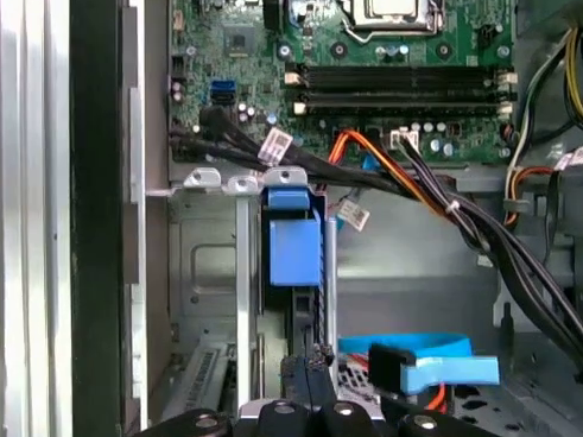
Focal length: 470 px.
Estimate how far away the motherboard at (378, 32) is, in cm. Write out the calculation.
Actual span ≈ 24.5 cm
Opposite edges: (170, 32), (512, 32)
Span in the image = 512 - 170 = 342 px
Distance from the camera = focal length * actual span / span in the image = 470 * 24.5 / 342 = 33.7 cm
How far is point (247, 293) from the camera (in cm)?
19.6
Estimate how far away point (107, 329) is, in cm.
17.5
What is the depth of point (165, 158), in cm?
32.4
